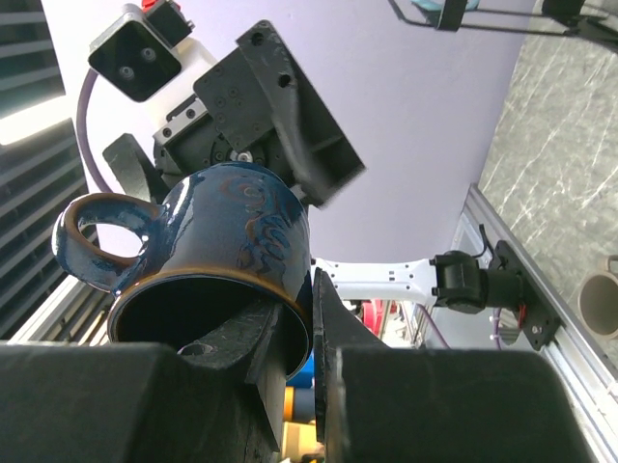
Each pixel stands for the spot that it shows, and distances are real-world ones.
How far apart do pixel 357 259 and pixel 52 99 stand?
265.9 centimetres

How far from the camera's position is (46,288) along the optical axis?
2.87 meters

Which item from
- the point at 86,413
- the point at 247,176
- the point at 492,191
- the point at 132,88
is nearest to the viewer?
the point at 86,413

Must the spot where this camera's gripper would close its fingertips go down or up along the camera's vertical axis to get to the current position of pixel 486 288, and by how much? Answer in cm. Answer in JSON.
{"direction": "down", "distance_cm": 7.3}

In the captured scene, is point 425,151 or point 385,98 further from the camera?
point 425,151

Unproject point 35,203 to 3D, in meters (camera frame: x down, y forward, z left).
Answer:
(-0.192, 2.717, 2.035)

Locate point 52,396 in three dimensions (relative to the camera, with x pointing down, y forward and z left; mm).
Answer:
(14, 31, 22)

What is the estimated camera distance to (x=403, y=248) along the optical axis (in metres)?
0.93

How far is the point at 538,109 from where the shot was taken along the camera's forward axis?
597 mm

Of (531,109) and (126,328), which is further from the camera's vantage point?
(531,109)

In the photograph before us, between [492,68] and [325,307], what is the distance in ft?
2.45

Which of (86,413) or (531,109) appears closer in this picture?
(86,413)

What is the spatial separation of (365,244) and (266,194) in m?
0.80

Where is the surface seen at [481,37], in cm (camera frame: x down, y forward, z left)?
(-34.2, 66.8, -29.4)

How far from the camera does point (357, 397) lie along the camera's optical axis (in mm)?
31

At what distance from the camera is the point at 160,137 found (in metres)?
0.24

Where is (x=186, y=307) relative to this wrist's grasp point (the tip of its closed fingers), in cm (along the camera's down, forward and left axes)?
(1.0, -1.1, 4.2)

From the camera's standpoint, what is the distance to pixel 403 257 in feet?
3.10

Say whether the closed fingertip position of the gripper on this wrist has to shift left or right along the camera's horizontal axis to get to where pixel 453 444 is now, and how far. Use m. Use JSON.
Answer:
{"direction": "right", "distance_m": 0.016}

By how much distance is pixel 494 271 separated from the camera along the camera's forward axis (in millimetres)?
598

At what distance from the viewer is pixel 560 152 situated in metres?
0.53

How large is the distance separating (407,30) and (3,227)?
9.470 feet

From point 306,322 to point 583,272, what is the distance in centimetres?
51.4

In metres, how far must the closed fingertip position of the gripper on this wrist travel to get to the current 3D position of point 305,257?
0.02

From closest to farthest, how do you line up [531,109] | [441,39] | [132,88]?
[132,88] → [531,109] → [441,39]

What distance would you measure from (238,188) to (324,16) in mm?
643

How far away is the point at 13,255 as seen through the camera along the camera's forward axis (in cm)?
256.9
